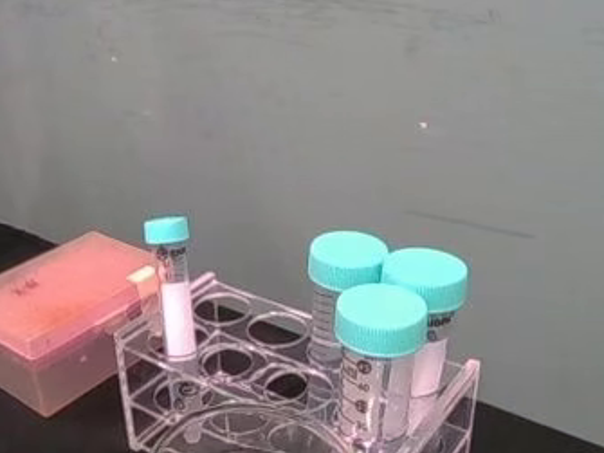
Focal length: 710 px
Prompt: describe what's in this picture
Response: A clear plastic rack holds one slim and three wide tubes with turquoise caps, next to a pink translucent box on a dark surface against a grey wall.

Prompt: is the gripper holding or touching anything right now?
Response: nothing that can be seen

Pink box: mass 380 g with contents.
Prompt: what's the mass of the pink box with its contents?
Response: 380 g

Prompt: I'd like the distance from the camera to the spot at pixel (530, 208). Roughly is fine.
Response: 0.65 meters.

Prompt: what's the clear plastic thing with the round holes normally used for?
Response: holding tubes upright

